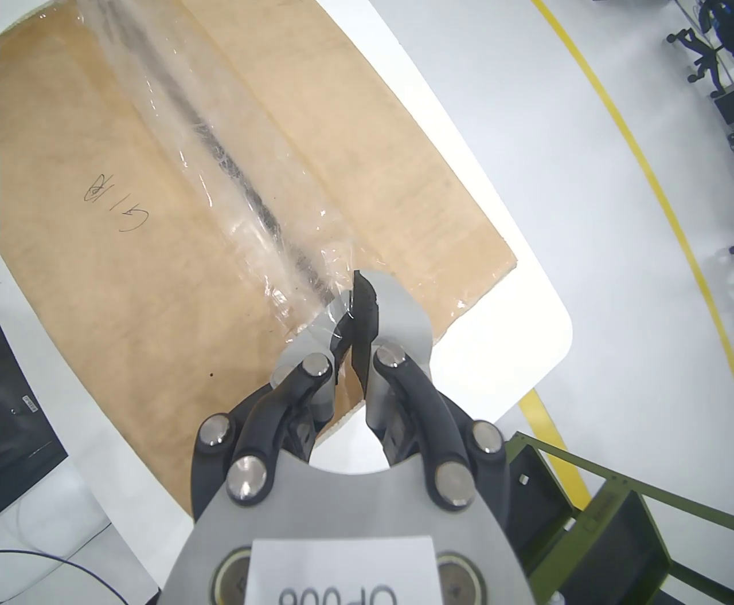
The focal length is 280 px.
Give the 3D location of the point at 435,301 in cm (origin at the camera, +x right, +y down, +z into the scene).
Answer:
(4.8, 0.6, 17.6)

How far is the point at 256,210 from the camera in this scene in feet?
0.520

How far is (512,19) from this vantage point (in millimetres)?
1327

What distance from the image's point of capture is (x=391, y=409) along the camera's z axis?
3.34 inches

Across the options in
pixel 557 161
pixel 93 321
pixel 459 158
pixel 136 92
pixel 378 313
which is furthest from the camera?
pixel 557 161

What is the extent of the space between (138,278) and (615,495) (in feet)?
3.253

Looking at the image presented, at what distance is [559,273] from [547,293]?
1.017 m

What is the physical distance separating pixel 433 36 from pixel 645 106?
1.514 meters

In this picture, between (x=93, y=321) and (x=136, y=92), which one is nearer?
(x=93, y=321)

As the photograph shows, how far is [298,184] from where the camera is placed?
0.166 meters

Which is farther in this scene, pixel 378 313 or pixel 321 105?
pixel 321 105

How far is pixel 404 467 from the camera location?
0.198ft

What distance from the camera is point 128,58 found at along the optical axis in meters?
0.153

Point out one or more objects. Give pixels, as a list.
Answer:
- clear tape [229, 167]

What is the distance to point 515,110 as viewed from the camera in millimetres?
1241

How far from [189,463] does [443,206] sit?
0.688ft

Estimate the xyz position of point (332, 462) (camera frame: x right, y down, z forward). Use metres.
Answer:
(-0.030, 0.189, 0.301)

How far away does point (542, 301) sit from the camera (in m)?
0.391
